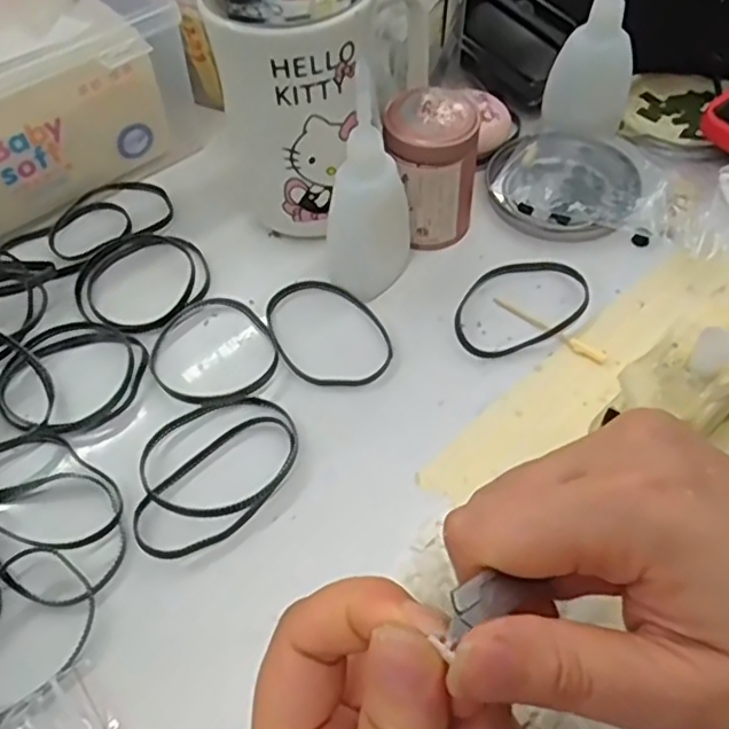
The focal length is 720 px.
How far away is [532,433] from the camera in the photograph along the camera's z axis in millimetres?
302

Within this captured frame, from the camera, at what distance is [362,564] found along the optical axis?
275mm

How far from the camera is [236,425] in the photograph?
30.4cm

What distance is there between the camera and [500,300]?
1.135ft

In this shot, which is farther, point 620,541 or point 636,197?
point 636,197

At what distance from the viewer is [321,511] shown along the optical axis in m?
0.28

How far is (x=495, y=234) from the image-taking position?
37.3 cm

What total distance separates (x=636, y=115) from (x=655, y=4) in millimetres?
64

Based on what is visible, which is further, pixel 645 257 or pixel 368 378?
pixel 645 257

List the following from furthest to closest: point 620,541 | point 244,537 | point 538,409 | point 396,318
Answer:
point 396,318 > point 538,409 > point 244,537 > point 620,541

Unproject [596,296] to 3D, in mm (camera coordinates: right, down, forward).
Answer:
(110, -32, 341)

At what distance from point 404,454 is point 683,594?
0.477ft

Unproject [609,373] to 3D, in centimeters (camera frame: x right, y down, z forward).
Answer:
(10.8, 0.4, 31.9)

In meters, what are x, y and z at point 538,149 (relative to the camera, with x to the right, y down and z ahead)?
(0.098, -0.122, 0.408)

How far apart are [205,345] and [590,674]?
0.23 meters

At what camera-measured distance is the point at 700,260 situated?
1.129 feet

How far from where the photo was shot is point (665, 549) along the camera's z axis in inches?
6.46

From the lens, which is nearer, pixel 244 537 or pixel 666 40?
pixel 244 537

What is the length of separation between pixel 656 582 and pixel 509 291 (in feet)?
0.66

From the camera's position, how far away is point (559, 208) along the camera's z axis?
0.37m

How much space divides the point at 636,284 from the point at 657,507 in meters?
0.20

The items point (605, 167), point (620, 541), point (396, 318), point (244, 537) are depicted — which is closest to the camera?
point (620, 541)

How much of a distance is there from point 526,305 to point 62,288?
227 millimetres
